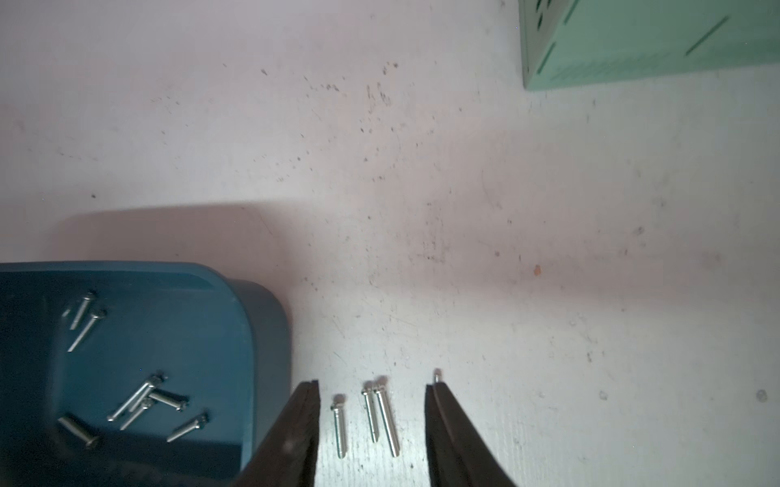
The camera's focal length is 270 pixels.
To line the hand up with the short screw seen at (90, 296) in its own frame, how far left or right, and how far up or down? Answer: 26 cm to the left, then 6 cm down
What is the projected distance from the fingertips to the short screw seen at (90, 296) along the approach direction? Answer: 13 cm
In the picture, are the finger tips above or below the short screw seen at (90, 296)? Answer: below
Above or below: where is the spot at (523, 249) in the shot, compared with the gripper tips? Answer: above
